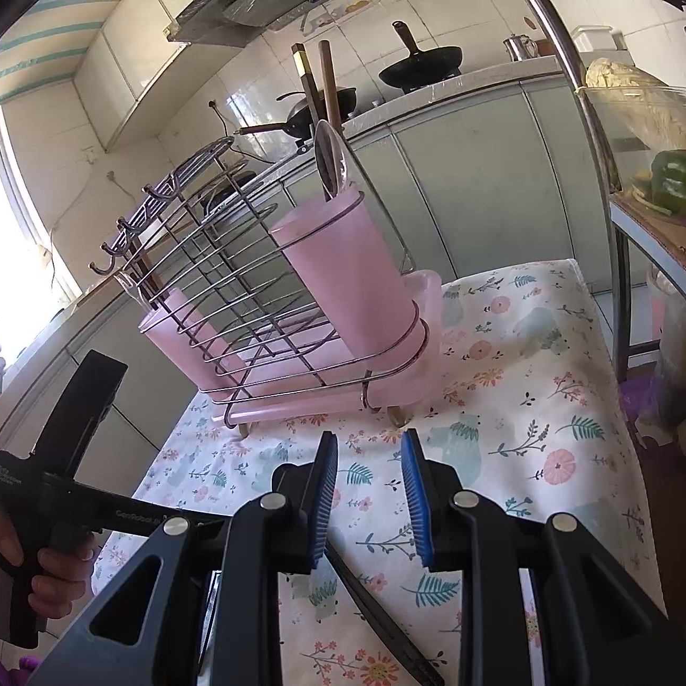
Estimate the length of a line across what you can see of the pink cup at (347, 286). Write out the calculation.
Real size ≈ 5.4 cm
Opposite edges: (316, 302), (393, 263)
Size in pixels = √((393 − 316)² + (302 − 263)²) = 86 px
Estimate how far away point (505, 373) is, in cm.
21.9
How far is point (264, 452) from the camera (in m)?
0.291
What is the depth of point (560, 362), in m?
0.193
